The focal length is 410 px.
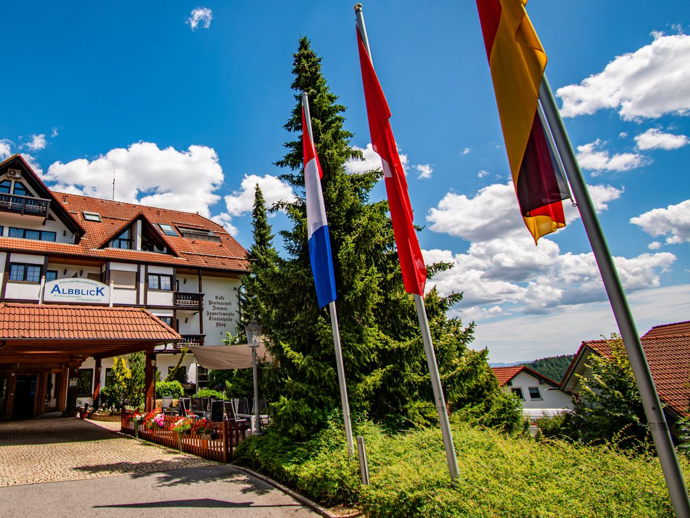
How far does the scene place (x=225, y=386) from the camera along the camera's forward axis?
23.7 metres

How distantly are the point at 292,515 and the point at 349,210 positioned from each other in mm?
6849

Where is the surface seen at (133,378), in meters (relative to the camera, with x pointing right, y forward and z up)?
(-9.97, 19.19, -5.64)

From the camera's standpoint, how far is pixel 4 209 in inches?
926

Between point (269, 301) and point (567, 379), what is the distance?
57.8ft

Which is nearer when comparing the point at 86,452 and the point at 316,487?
the point at 316,487

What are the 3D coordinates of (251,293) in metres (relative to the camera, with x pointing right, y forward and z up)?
(-4.98, 21.62, -1.85)

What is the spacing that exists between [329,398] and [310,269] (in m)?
2.95

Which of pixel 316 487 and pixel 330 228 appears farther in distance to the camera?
pixel 330 228

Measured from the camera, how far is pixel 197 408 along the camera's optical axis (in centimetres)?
1553

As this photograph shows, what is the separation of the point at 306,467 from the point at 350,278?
3.85m

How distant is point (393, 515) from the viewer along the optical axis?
5.00 meters

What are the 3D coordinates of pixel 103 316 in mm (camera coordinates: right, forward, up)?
(-8080, 13578, -1919)

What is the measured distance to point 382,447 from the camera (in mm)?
7184

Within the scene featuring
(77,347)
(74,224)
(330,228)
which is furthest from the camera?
(74,224)

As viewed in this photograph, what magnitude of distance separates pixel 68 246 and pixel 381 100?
84.6ft

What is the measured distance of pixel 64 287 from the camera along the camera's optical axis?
16.3 meters

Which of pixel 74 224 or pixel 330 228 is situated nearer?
pixel 330 228

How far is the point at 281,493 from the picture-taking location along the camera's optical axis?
23.1 feet

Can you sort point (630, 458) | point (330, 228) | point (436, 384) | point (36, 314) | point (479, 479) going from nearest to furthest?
point (479, 479)
point (436, 384)
point (630, 458)
point (330, 228)
point (36, 314)

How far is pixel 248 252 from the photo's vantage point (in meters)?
28.5

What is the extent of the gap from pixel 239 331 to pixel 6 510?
17.6 m

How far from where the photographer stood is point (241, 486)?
747 centimetres
